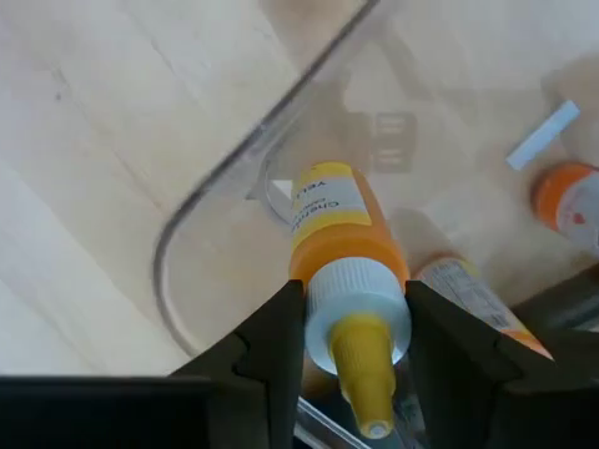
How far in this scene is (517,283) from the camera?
0.715 ft

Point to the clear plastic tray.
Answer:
(181, 213)

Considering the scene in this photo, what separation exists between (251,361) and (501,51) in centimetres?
18.2

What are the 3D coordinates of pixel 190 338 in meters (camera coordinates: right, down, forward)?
(-0.062, 0.065, 0.230)

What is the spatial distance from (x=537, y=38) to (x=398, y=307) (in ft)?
0.523

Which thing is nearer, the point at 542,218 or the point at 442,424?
the point at 442,424

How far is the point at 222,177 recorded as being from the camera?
199 millimetres

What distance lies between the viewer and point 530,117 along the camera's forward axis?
189mm

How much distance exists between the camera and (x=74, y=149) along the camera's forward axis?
19.5 centimetres

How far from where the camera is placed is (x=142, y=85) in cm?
18.5

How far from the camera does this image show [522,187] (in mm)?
200

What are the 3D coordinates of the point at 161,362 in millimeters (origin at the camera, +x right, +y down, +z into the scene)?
(-79, 80, 235)

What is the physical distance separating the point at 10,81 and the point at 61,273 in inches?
3.76

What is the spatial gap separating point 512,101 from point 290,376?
0.173 meters

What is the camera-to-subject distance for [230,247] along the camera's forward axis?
0.211 meters

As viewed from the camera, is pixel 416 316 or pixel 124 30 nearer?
pixel 416 316

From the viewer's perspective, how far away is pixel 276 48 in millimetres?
180

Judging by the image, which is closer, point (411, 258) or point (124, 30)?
point (124, 30)

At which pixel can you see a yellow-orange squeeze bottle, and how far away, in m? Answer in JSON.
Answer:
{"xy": [336, 225], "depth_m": 0.114}
